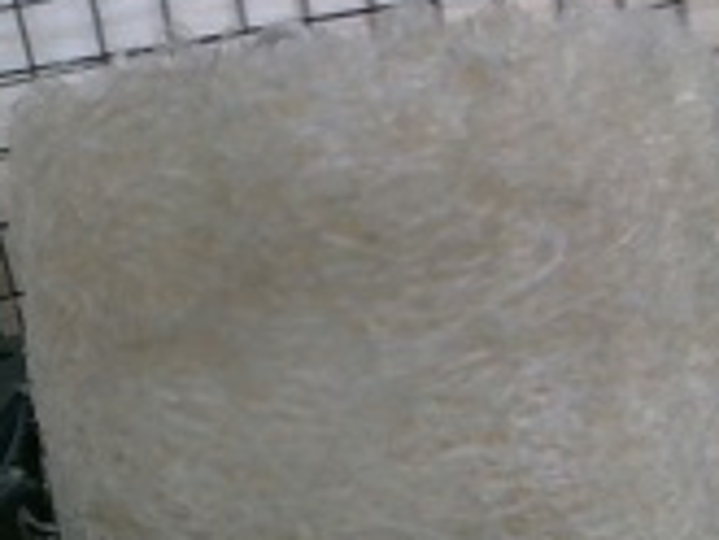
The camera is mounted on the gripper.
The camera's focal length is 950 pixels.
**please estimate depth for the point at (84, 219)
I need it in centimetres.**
6.7 cm

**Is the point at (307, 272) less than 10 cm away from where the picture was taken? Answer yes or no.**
yes

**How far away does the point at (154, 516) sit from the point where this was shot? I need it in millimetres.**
69 mm

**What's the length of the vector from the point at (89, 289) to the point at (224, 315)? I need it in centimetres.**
1.0 cm

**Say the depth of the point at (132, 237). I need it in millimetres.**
67 mm

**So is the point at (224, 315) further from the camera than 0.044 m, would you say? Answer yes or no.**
yes

